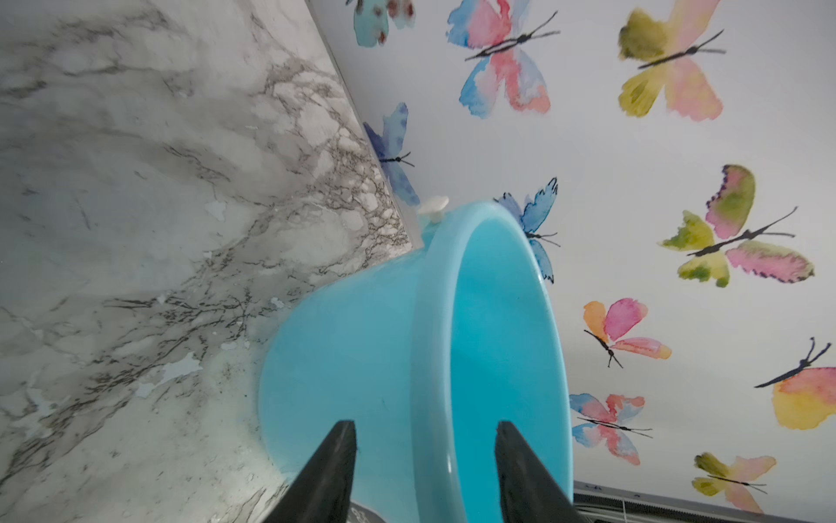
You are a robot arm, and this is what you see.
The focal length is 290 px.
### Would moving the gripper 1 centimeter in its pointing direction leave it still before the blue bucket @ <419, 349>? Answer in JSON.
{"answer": true}

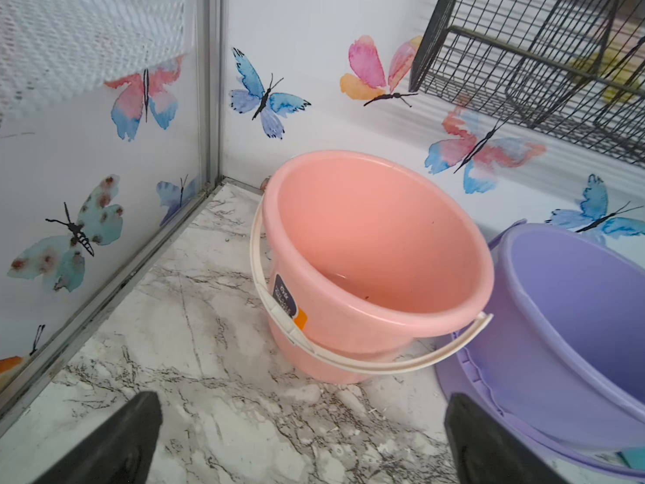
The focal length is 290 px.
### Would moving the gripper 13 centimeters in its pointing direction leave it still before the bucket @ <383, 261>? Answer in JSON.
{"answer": true}

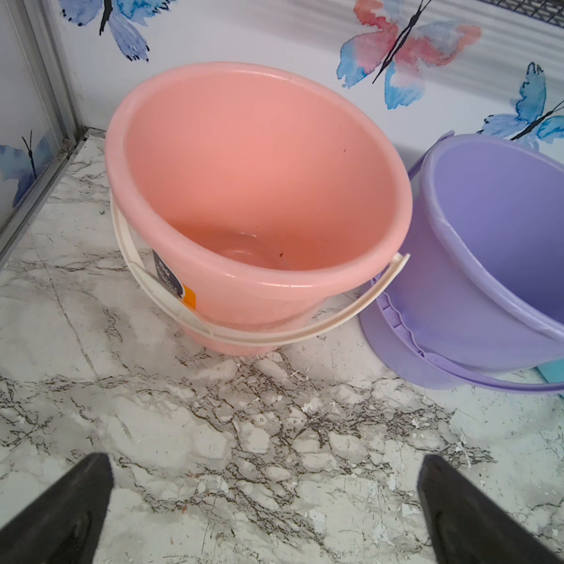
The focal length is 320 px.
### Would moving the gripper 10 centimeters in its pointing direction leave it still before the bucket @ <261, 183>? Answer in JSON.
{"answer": true}

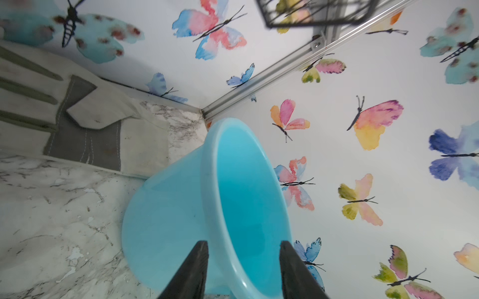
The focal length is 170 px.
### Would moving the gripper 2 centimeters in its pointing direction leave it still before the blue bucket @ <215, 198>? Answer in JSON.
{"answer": true}

